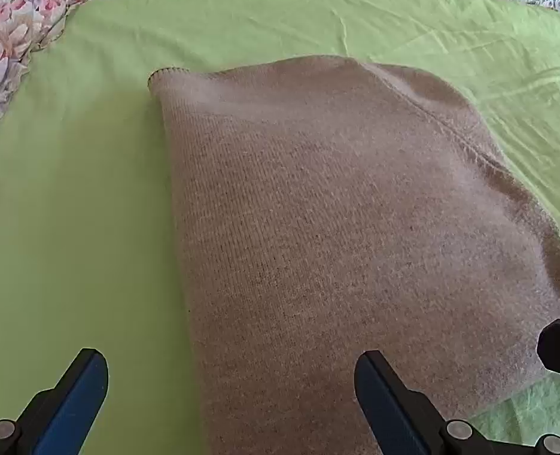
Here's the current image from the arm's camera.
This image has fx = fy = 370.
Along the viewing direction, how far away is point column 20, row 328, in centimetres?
18.0 centimetres

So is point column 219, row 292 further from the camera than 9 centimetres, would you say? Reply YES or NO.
YES

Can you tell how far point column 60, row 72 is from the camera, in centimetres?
36.3 centimetres

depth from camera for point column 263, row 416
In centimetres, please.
12.8 centimetres

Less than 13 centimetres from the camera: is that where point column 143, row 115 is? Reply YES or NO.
NO

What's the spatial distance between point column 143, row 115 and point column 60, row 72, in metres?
0.173 metres

